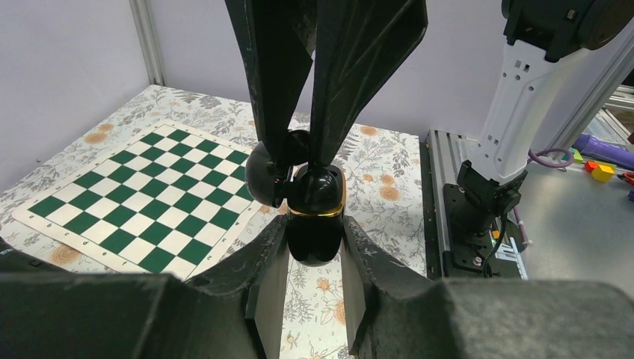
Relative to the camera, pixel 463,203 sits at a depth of 55 centimeters.
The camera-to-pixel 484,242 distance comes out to 54 centimeters.
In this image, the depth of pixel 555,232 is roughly 59 centimeters.
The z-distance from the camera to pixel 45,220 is 50 centimeters.
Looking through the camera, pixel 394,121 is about 82 centimeters away.
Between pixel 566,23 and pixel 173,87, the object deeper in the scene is pixel 173,87.
